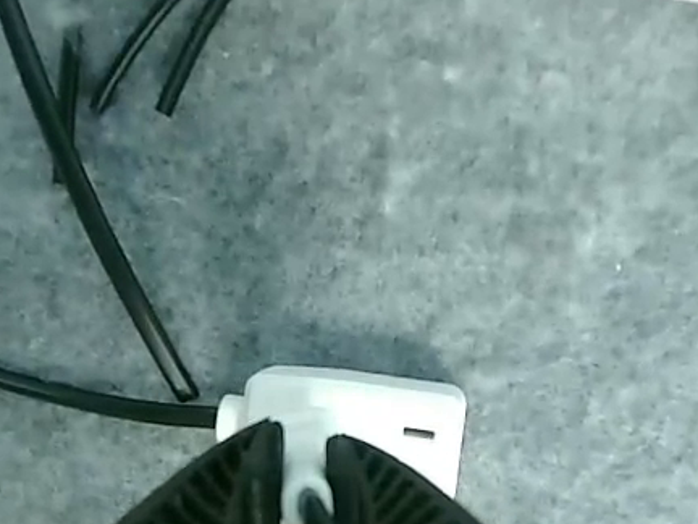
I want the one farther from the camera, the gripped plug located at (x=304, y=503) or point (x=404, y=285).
point (x=404, y=285)

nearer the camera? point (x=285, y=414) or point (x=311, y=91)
point (x=285, y=414)

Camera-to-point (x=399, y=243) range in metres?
0.168

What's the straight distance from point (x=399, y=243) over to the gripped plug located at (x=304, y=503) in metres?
0.071

